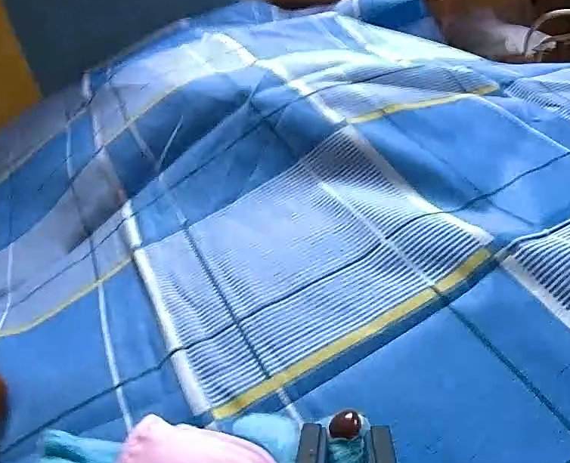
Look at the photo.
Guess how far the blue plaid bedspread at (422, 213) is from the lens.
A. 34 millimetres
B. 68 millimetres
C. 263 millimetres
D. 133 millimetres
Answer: C
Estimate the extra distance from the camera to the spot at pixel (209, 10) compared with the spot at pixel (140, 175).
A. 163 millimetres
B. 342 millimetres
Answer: B
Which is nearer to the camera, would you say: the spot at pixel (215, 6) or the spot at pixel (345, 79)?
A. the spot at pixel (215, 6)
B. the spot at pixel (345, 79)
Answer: B
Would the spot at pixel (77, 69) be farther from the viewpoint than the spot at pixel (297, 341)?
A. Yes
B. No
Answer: A
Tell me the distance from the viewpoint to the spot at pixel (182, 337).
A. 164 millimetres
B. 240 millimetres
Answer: B
